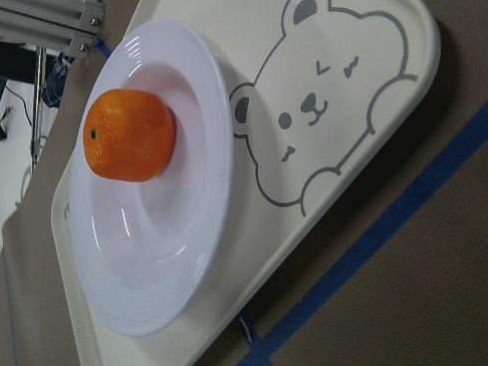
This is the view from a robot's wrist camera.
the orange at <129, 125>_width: 6 cm
